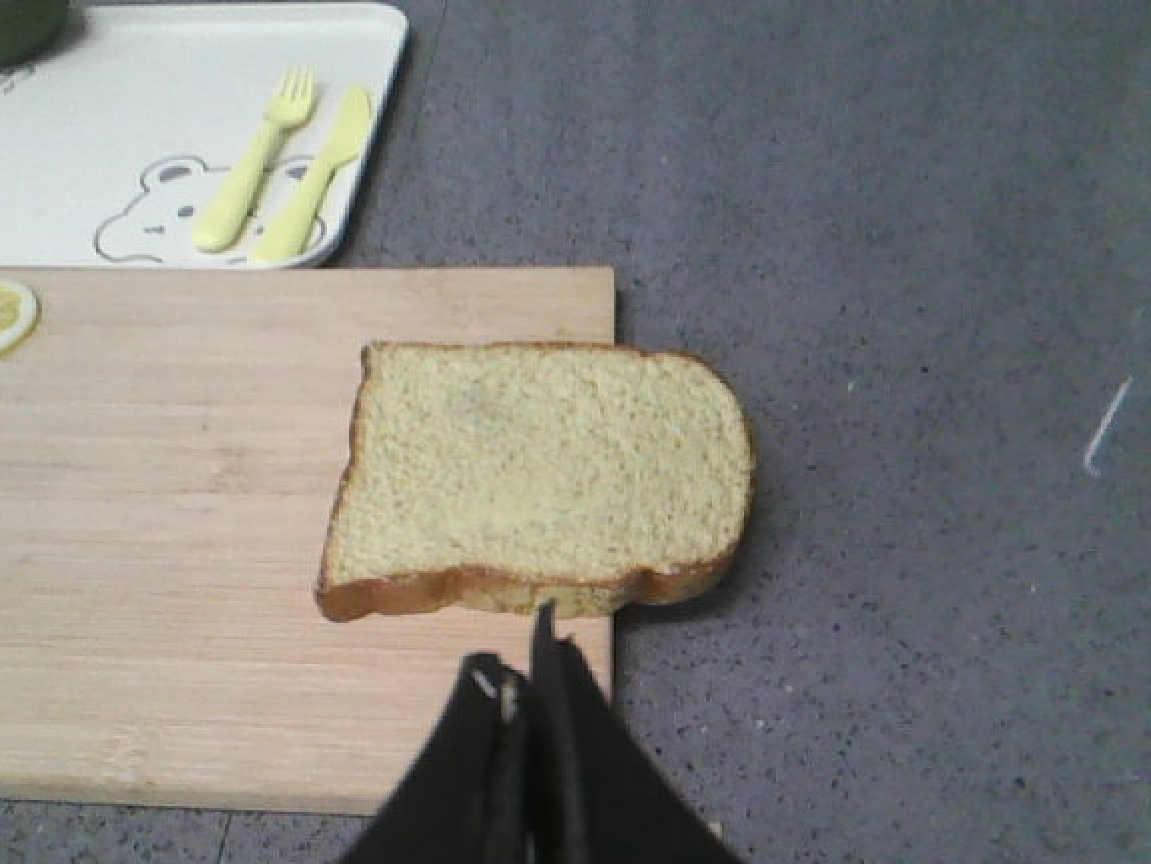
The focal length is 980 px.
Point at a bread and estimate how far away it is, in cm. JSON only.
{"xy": [523, 473], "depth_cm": 33.6}
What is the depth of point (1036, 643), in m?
0.318
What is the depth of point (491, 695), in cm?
9.9
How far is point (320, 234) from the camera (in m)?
0.469
